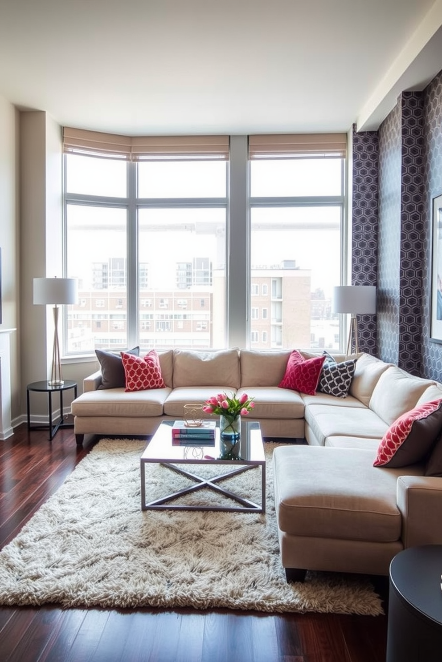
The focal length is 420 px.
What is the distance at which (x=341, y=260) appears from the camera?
4.95 m

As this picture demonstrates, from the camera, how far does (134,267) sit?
5004 millimetres

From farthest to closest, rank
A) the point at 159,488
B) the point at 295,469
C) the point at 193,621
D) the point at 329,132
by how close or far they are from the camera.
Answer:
the point at 329,132, the point at 159,488, the point at 295,469, the point at 193,621

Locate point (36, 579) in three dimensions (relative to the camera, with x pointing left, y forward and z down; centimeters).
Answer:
(85, 193, 115)

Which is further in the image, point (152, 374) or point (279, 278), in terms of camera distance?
point (279, 278)

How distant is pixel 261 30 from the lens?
290cm

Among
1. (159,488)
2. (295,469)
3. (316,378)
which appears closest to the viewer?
(295,469)

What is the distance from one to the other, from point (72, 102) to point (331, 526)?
167 inches

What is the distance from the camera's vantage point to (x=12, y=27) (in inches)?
115

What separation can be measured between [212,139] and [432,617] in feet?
15.6

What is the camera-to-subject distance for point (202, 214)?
5.00 m

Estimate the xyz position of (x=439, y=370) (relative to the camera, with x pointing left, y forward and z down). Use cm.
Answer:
(-170, 327, 31)

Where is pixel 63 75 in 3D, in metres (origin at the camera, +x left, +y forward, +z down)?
(1.33, 3.56, -2.17)

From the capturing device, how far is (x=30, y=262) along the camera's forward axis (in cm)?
440

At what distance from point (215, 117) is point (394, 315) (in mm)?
2675

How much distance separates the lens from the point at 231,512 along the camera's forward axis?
2537 mm

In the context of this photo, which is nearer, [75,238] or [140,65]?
[140,65]

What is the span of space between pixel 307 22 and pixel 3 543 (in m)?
3.71

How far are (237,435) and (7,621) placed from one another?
1.52 m

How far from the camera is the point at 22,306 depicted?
443 centimetres

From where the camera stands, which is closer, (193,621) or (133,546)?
(193,621)

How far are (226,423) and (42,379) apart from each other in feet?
8.43

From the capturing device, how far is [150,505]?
2584 mm
